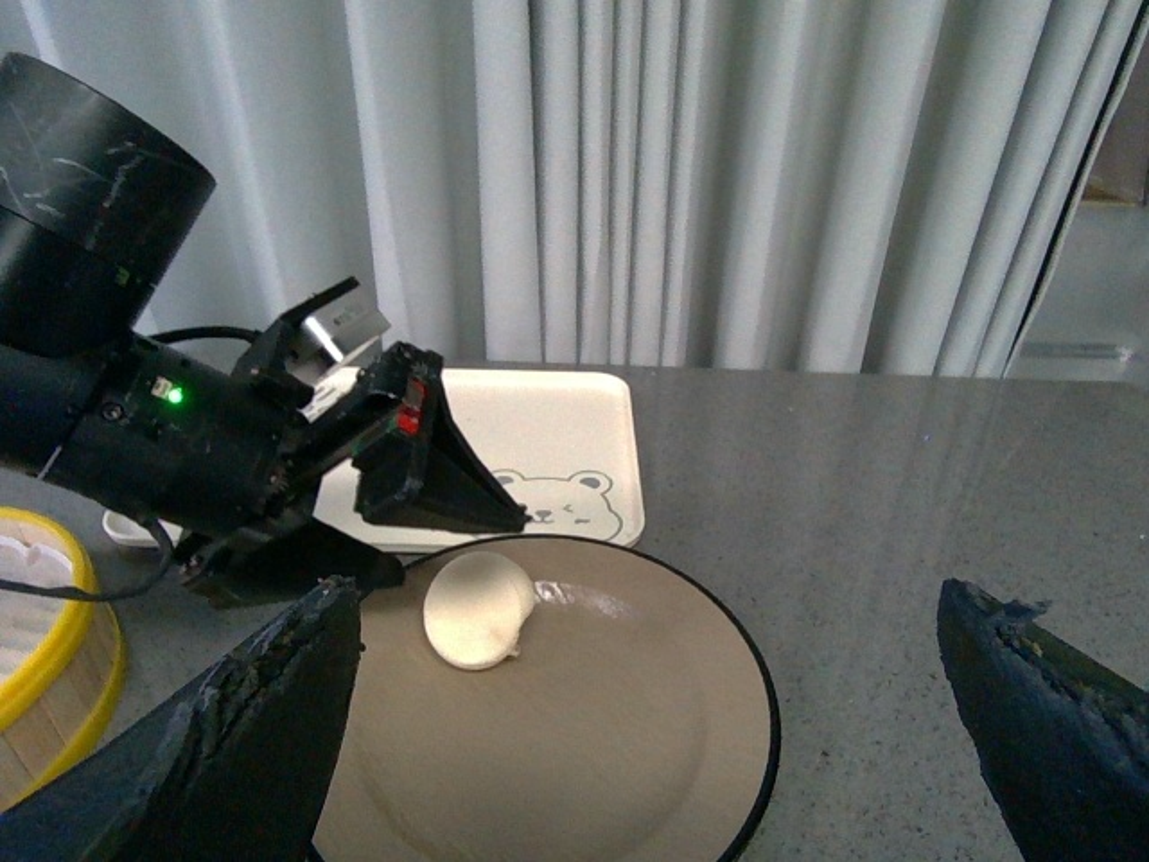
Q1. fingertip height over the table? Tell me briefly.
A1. The drop is 23.1 cm.

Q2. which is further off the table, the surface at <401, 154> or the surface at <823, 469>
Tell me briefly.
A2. The surface at <401, 154> is higher.

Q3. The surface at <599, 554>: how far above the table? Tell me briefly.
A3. It's 4.1 cm up.

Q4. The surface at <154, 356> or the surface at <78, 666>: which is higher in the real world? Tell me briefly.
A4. It's the surface at <154, 356>.

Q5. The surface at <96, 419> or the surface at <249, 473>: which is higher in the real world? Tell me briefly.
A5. It's the surface at <96, 419>.

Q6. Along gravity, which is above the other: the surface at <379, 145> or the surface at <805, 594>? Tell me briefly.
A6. It's the surface at <379, 145>.

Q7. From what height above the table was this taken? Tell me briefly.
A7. It's 30.0 cm up.

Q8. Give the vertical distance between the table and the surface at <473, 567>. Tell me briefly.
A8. It's 5.4 cm up.

